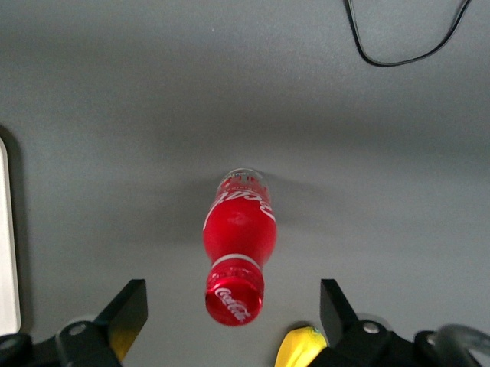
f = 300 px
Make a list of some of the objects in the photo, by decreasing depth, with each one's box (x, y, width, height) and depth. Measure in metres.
yellow banana: [275, 326, 52, 41], 0.314 m
red coca-cola bottle: [203, 169, 73, 157], 0.172 m

